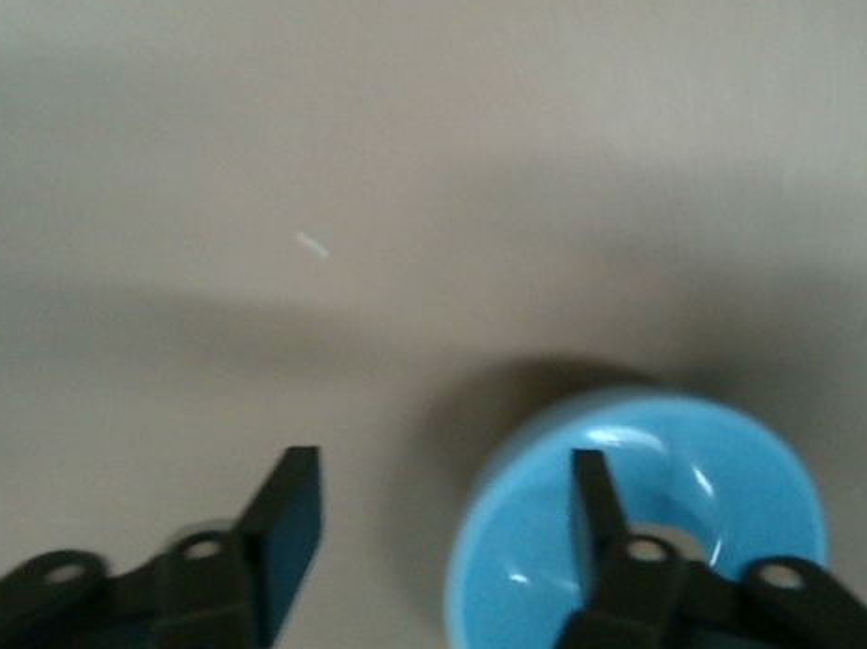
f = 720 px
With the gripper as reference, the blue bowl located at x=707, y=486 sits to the right.
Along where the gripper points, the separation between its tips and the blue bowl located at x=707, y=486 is 9.4 cm.
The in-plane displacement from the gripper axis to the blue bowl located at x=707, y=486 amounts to 9.0 cm right and 3.6 cm down.
